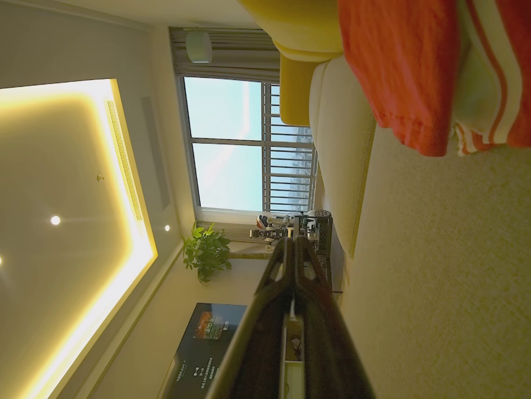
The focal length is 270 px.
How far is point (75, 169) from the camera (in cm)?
241.4
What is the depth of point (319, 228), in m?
3.240
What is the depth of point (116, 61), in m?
2.818
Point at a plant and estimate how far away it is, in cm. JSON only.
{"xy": [207, 252], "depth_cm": 381.1}
